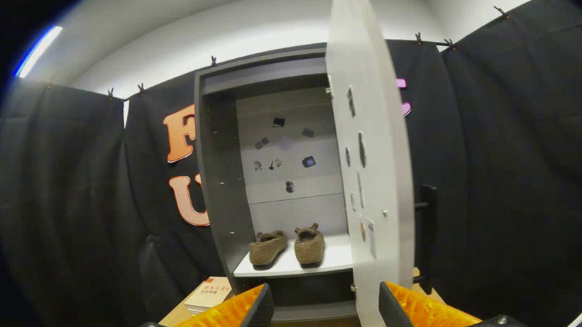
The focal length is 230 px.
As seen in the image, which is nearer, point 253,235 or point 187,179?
point 253,235

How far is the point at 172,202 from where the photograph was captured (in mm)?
1044

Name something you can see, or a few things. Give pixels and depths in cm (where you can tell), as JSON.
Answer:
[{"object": "shelf", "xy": [289, 268], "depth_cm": 53.2}, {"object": "booklet", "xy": [209, 294], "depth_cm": 70.4}, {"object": "open cabinet door", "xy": [370, 159]}]

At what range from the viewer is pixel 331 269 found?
19.91 inches

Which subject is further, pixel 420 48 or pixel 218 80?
pixel 420 48

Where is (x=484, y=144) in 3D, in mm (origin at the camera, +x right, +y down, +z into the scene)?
(761, -120, 695)

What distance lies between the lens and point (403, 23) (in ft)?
3.21

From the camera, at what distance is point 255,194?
2.671 ft

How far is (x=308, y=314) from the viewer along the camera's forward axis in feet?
1.72

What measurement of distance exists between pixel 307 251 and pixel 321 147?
0.42 meters

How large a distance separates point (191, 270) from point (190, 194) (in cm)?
47.5

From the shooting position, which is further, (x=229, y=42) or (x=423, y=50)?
(x=229, y=42)

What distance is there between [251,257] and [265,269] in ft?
0.17

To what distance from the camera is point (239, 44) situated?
108.0 centimetres

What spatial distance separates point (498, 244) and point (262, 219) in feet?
3.18

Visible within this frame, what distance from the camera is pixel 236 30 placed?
109.7 cm

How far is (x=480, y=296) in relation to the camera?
0.62 m

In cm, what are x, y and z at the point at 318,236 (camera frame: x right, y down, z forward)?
(6.9, 22.0, 58.0)
